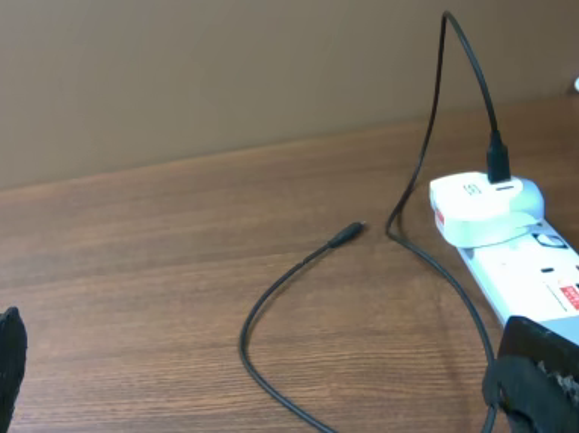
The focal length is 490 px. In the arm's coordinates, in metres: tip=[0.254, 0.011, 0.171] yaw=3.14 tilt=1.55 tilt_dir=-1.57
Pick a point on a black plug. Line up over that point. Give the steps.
Black plug: pixel (496, 167)
Going straight down, the gripper lands: below the image
Offset right in the image ≈ 0.144 m
Offset up in the image ≈ 0.238 m
Image right, in the arm's axes = (cos(yaw), sin(yaw)) = (cos(3.14), sin(3.14)) = (-1.000, 0.002)
Image up, in the arm's axes = (-sin(yaw), cos(yaw)) = (-0.002, -1.000)
Move = offset right × image right + offset up × image up = 0.144 × (-1.000, 0.002) + 0.238 × (-0.002, -1.000) = (-0.144, -0.238) m
Target = tip + move = (0.254, 0.011) + (-0.144, -0.238) = (0.110, -0.227) m
Length of the move = √((-0.144)² + (-0.238)²) = 0.278 m
Already lined up (within 0.02 m)? 0.278 ≥ 0.02, so no
